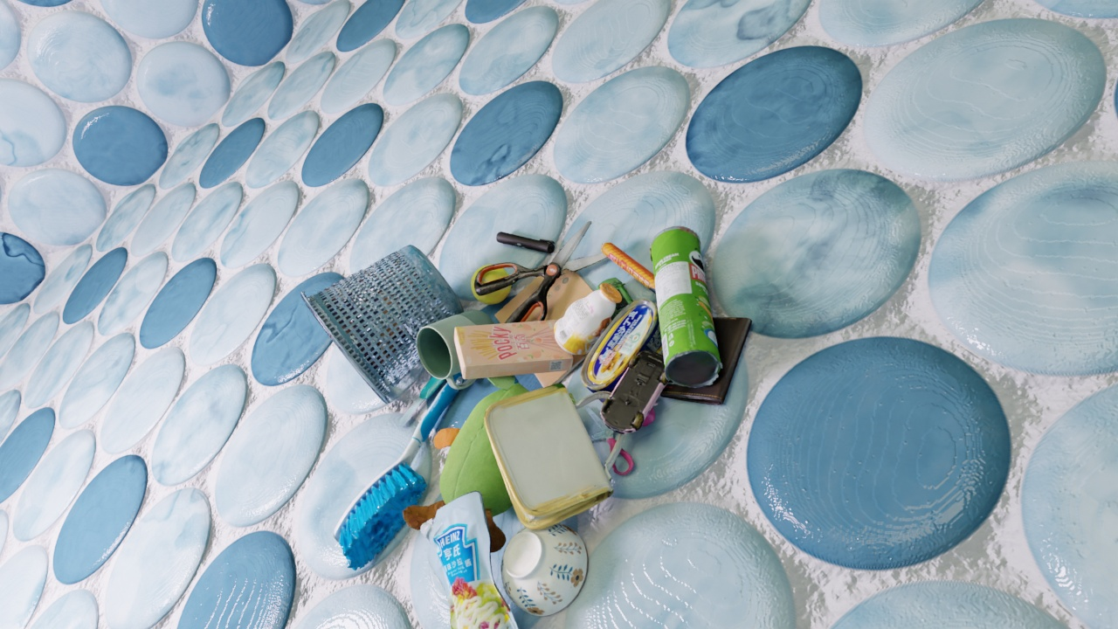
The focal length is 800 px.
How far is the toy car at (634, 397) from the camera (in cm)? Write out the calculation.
Edge pixels: (661, 355), (611, 429)
Actual size ~ 11.3 cm
Apparent size = sqrt((661 - 611)**2 + (429 - 355)**2) = 89 px
Depth = focal length * actual size / apparent size = 800 * 11.3 / 89 = 101.6 cm
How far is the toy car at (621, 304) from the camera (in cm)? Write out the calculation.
Edge pixels: (608, 278), (618, 314)
Actual size ~ 5.3 cm
Apparent size = sqrt((618 - 608)**2 + (314 - 278)**2) = 37 px
Depth = focal length * actual size / apparent size = 800 * 5.3 / 37 = 114.6 cm
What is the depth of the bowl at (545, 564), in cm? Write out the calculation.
Edge pixels: (551, 526), (551, 615)
Actual size ~ 10.8 cm
Apparent size = 615 - 526 = 89 px
Depth = focal length * actual size / apparent size = 800 * 10.8 / 89 = 97.1 cm
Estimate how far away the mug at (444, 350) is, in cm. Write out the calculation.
Edge pixels: (461, 312), (461, 389)
Actual size ~ 11.8 cm
Apparent size = 389 - 312 = 77 px
Depth = focal length * actual size / apparent size = 800 * 11.8 / 77 = 122.6 cm
